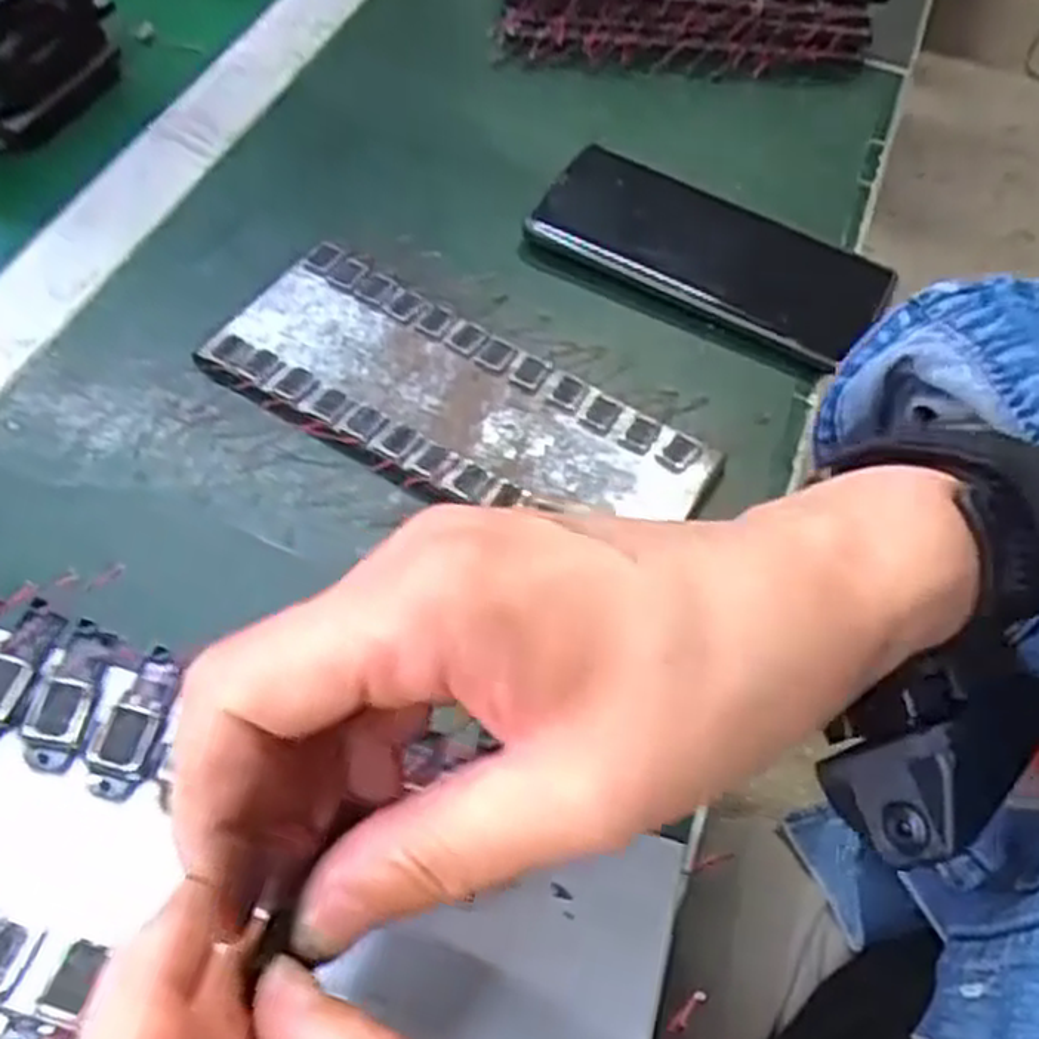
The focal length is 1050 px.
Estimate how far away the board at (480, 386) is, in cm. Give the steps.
Opposite edges: (266, 291), (687, 518)
True span ≈ 19.1 cm
Apparent span = √((687 - 266)² + (518 - 291)²) = 478 px
Depth = focal length · true span / apparent span = 1050 · 19.1 / 478 = 42.0 cm
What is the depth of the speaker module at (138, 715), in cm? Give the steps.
Opposite edges: (164, 648), (101, 797)
True span ≈ 4.1 cm
Apparent span = √((164 - 101)² + (797 - 648)²) = 162 px
Depth = focal length · true span / apparent span = 1050 · 4.1 / 162 = 26.6 cm
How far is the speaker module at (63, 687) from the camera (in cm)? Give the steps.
Opposite edges: (95, 624), (35, 770)
True span ≈ 4.0 cm
Apparent span = √((95 - 35)² + (770 - 624)²) = 158 px
Depth = focal length · true span / apparent span = 1050 · 4.0 / 158 = 26.6 cm
